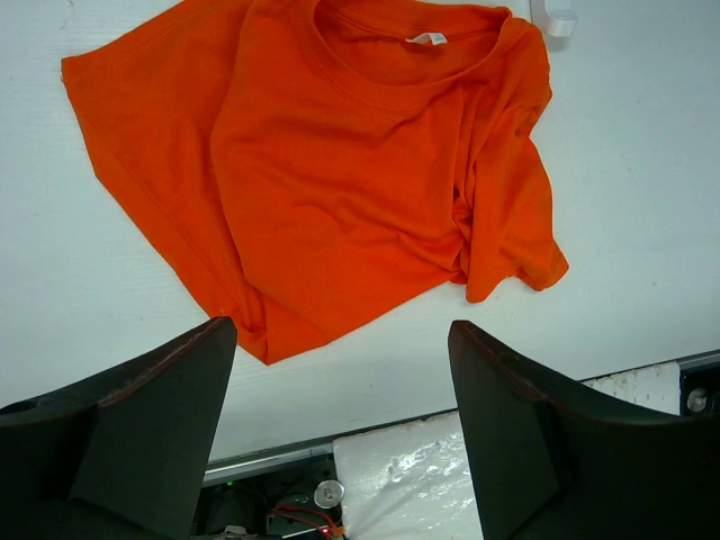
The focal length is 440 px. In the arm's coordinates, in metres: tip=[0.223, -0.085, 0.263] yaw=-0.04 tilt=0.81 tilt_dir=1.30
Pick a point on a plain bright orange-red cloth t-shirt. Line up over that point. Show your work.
Plain bright orange-red cloth t-shirt: pixel (360, 191)
Where the gripper would land: (284, 271)
Gap right in the image ~ 0.063 m
Gap up in the image ~ 0.067 m
Image right, in the arm's axes = (cos(yaw), sin(yaw)) = (cos(-0.04), sin(-0.04)) = (0.999, -0.040)
Image up, in the arm's axes = (-sin(yaw), cos(yaw)) = (0.040, 0.999)
Move = gap right * image right + gap up * image up = 0.063 * (0.999, -0.040) + 0.067 * (0.040, 0.999) = (0.066, 0.064) m
New position = tip + move = (0.223, -0.085) + (0.066, 0.064) = (0.289, -0.021) m
Distance to move = sqrt(0.066**2 + 0.064**2) = 0.092 m
Lined up to begin with (within 0.02 m)? 0.092 >= 0.02, so no
